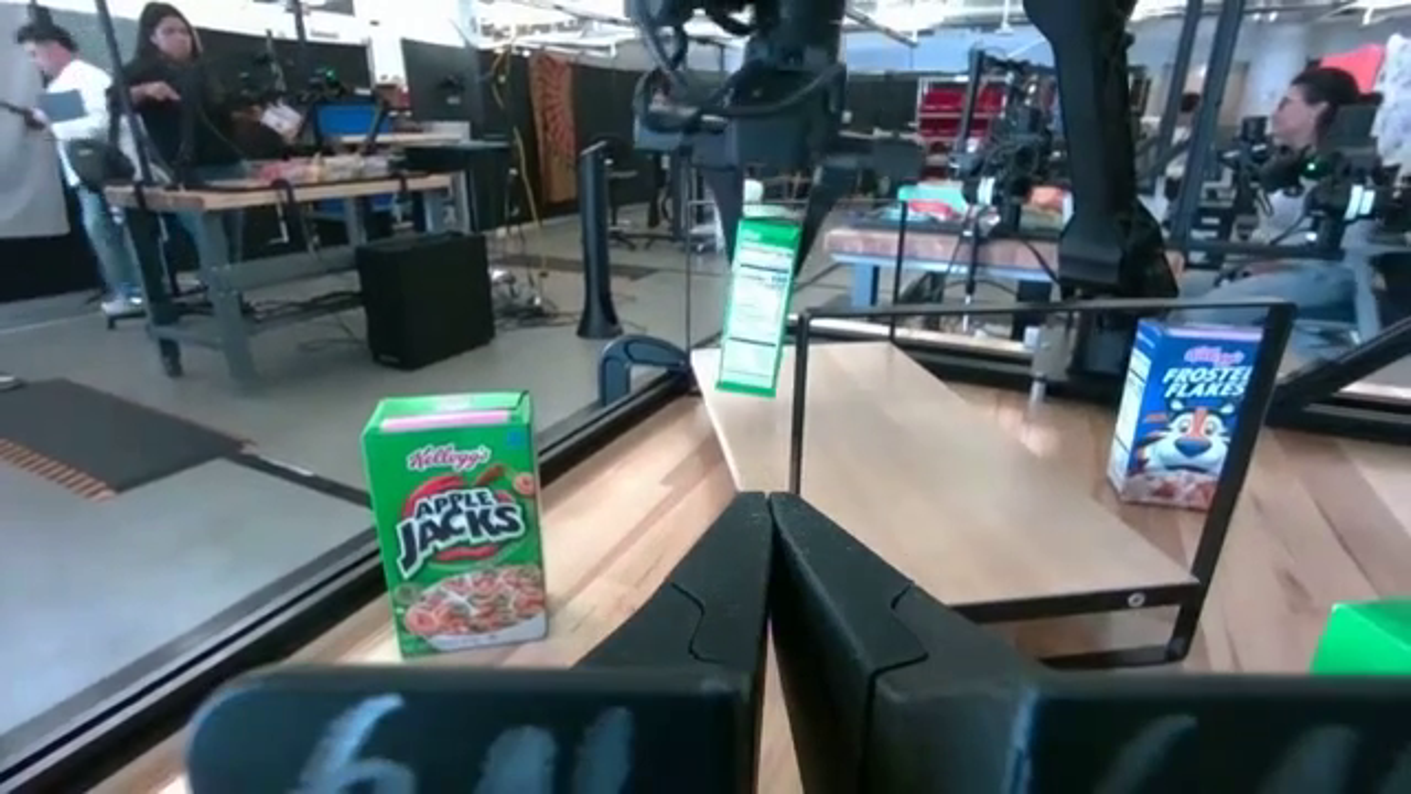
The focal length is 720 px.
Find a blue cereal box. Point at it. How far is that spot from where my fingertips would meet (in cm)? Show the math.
Where the fingertips would meet: pixel (776, 528), depth ≈ 11.0 cm
Blue cereal box: pixel (1193, 360), depth ≈ 45.9 cm
Forward = object depth - fingertip depth = 45.9 - 11.0 = 34.9 cm
Right of the fingertips ≈ 30.3 cm
Down from the fingertips ≈ -4.7 cm
Distance = sqrt(forward^2 + right^2 + down^2) = sqrt(34.9^2 + 30.3^2 + (-4.7)^2) = 46.5 cm
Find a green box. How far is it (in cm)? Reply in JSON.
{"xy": [1363, 647], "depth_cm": 19.3}
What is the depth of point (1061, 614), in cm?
33.0
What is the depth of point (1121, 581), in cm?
33.5
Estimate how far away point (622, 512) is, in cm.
48.5
